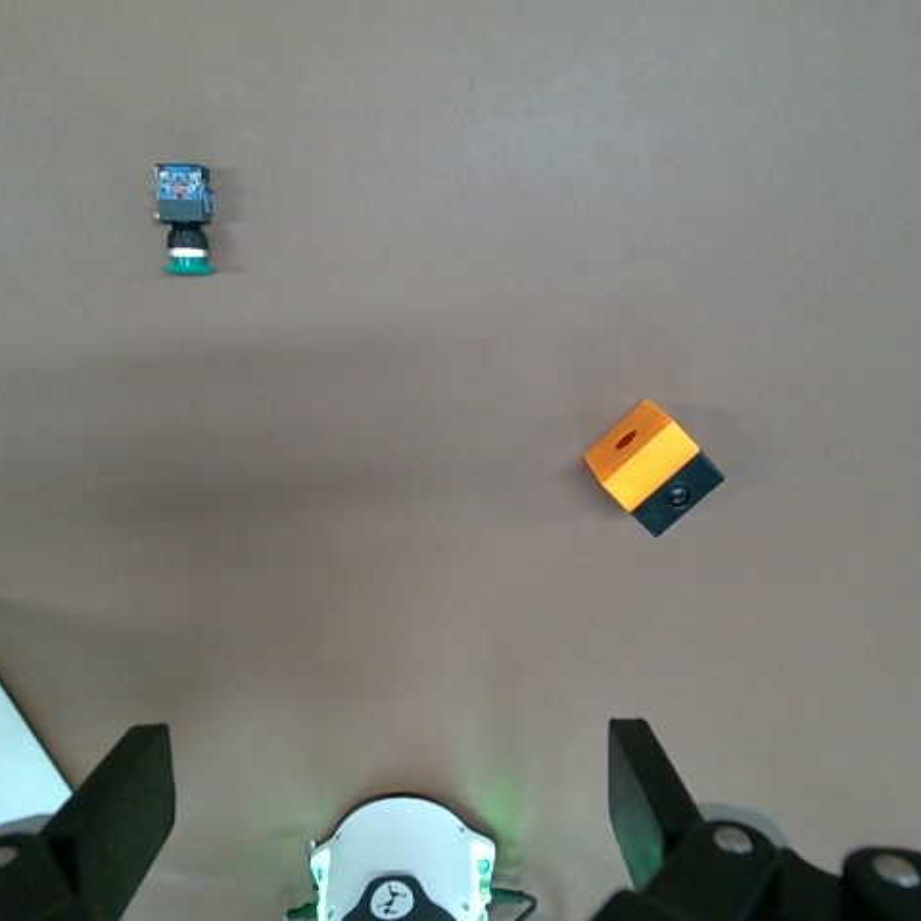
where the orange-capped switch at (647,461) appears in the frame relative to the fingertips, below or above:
above
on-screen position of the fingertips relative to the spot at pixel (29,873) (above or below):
above
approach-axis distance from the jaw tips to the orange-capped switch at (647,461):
399 millimeters
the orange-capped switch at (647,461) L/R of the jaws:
right
